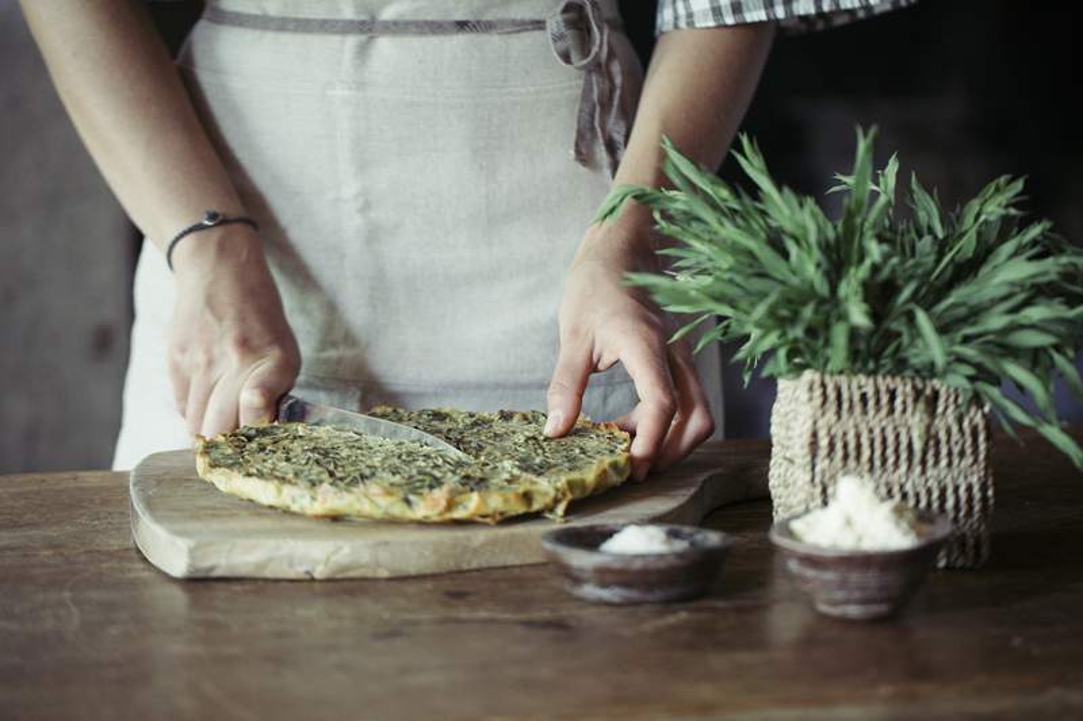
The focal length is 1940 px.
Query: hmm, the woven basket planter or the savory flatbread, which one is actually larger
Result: savory flatbread
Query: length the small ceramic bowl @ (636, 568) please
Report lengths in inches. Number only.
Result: 3.5
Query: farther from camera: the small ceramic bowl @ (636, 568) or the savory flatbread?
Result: savory flatbread
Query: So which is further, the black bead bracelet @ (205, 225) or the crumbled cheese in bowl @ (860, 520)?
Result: black bead bracelet
